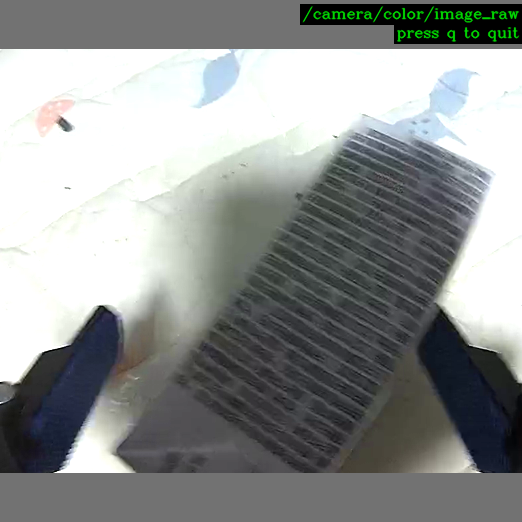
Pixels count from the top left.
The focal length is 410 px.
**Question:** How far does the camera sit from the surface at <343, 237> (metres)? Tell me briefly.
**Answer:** Maybe 0.091 m.

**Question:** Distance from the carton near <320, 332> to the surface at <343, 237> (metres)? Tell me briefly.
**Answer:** Close to 0.022 m.

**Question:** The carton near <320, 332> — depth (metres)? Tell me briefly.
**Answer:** About 0.084 m from the camera.

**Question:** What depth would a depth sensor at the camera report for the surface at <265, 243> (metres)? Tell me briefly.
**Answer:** The depth is 0.161 m.

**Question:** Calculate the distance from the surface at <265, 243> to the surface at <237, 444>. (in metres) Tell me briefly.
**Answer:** Around 0.094 m.

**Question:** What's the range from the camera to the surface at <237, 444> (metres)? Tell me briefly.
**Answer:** The camera is 0.079 m from the surface at <237, 444>.

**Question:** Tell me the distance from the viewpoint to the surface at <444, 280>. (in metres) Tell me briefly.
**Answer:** Roughly 0.083 m.

